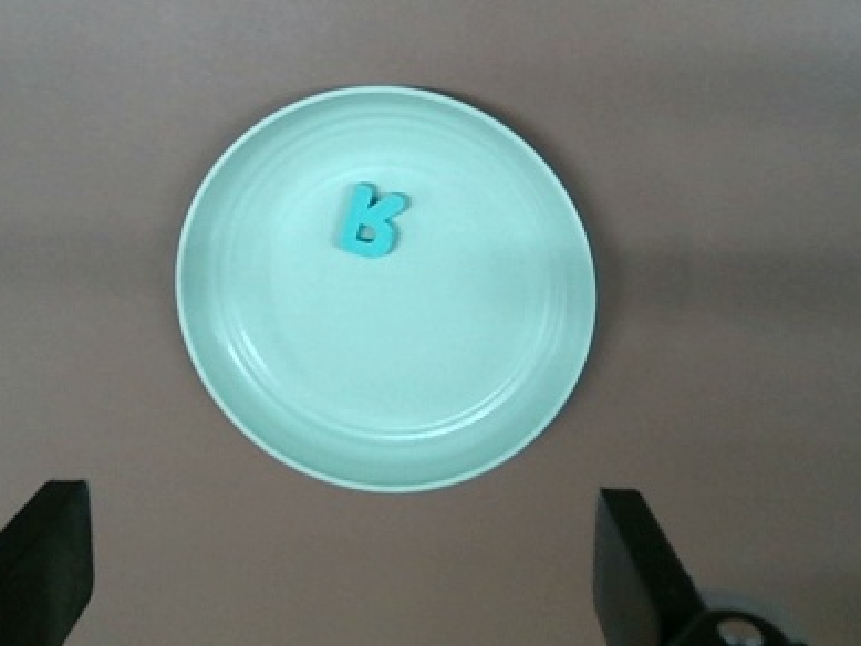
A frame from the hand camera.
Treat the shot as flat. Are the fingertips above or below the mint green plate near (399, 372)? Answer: Below
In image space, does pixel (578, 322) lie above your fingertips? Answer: Yes
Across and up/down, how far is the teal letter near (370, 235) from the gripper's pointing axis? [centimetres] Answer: Left 0.4 centimetres, up 2.6 centimetres
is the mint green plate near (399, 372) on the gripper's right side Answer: Yes
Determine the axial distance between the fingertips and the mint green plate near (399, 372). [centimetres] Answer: 26.4 centimetres
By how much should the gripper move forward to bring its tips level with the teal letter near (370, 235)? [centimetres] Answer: 25.8 centimetres
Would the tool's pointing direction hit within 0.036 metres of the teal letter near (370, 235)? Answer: Yes
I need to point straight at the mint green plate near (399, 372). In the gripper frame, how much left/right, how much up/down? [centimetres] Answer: Right 1.0 centimetres, down 4.5 centimetres
